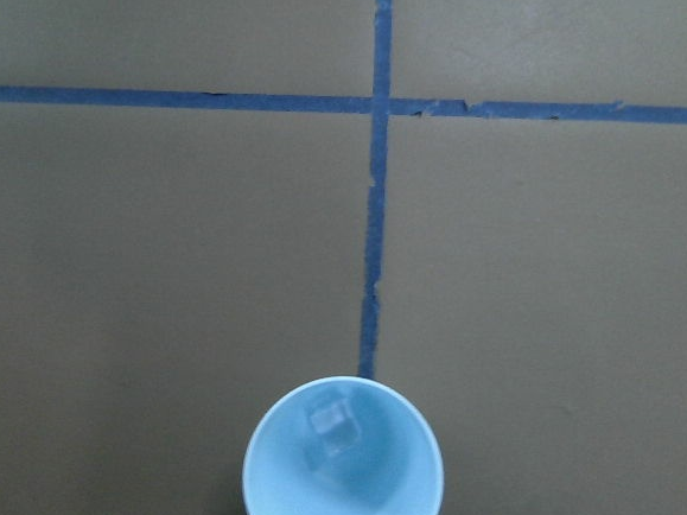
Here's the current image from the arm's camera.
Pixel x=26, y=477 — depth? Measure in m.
0.294 m.
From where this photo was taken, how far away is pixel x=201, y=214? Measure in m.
0.311 m.
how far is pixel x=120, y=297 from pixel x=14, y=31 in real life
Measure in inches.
6.9 in.
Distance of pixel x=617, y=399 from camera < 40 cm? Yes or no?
Yes.
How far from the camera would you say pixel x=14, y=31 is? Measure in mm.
327 mm.
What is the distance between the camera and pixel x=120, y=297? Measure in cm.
30.6 cm.
